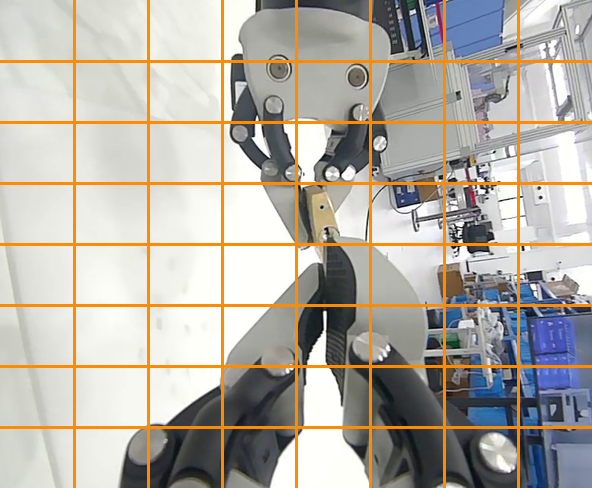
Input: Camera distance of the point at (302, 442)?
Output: About 35.4 centimetres
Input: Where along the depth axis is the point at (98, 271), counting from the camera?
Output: About 20.8 centimetres
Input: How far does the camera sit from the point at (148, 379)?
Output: About 22.2 centimetres
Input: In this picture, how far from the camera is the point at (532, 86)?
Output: About 289.7 centimetres
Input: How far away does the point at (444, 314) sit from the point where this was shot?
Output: About 381.7 centimetres
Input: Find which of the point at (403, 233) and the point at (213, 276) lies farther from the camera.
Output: The point at (403, 233)
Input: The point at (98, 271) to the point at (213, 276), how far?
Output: About 9.4 centimetres
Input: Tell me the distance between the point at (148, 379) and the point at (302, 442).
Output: About 20.3 centimetres
